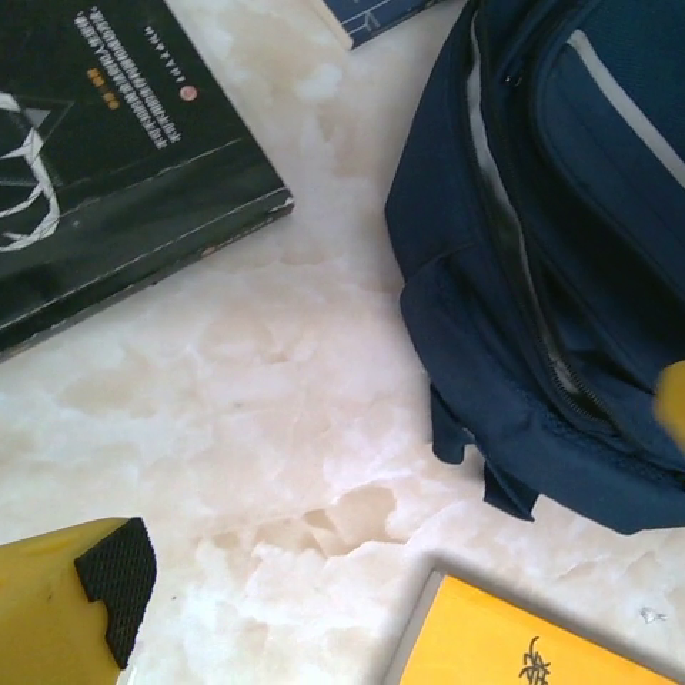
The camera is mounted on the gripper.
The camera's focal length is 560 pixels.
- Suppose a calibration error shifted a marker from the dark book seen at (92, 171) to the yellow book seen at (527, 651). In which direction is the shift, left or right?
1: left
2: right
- 2
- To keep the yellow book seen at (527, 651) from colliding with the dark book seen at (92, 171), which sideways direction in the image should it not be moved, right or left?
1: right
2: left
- 2
